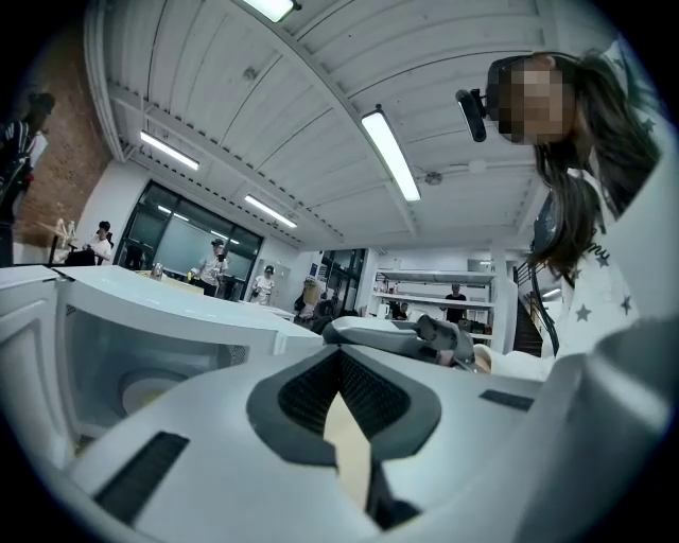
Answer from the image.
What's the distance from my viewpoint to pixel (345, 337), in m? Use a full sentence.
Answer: Pixel (345, 337) has a depth from the camera of 0.14 m.
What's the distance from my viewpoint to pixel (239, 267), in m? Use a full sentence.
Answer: Pixel (239, 267) has a depth from the camera of 3.92 m.
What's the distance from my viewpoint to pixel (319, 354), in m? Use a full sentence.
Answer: Pixel (319, 354) has a depth from the camera of 0.09 m.
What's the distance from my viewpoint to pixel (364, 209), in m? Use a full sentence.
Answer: Pixel (364, 209) has a depth from the camera of 2.96 m.
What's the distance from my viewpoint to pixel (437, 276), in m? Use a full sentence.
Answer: Pixel (437, 276) has a depth from the camera of 2.59 m.
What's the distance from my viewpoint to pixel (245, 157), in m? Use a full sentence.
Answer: Pixel (245, 157) has a depth from the camera of 2.08 m.
